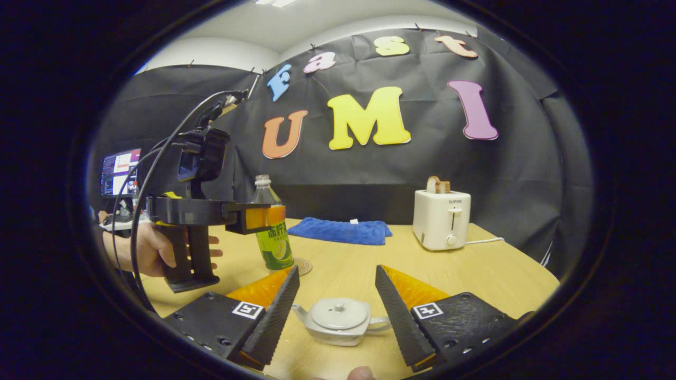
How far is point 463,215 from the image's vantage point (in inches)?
12.87

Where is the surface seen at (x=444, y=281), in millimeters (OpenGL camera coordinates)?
(195, -183, -229)

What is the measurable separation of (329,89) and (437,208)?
813 millimetres

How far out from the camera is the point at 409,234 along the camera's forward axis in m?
0.527

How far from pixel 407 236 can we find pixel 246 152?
1069 mm

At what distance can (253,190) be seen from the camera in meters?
0.945

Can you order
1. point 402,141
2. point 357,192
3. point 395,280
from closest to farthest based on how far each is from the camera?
1. point 395,280
2. point 402,141
3. point 357,192

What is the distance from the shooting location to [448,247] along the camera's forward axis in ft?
1.119

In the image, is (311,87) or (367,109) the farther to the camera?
(311,87)

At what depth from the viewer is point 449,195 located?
0.345m

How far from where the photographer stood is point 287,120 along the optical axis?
852 mm

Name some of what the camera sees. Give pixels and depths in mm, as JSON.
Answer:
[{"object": "teapot", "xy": [338, 319], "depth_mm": 112}]

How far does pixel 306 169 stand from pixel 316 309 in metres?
0.723

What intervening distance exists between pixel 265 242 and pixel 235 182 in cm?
95.0

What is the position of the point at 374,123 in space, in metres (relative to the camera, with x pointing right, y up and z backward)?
(0.146, 0.335, -0.640)

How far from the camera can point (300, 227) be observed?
1.987 ft

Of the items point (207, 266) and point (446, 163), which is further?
point (446, 163)

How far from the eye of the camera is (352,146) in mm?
690
